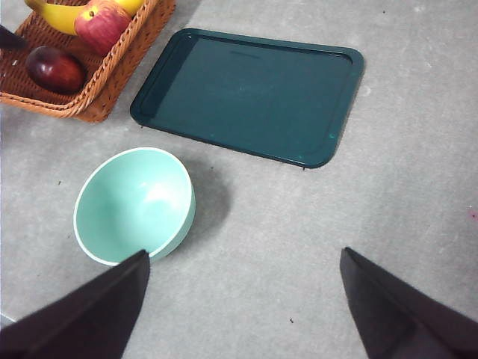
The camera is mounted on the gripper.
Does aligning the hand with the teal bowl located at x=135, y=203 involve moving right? Nope.
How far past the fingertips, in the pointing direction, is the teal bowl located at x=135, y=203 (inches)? 9.7 inches.
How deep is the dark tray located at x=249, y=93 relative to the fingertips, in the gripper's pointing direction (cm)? 32.0 centimetres.
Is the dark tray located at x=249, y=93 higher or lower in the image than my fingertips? Higher.
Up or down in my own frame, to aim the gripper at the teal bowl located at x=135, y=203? Down.
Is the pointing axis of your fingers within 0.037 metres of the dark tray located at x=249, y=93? Yep.
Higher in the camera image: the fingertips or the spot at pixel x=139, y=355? The fingertips.
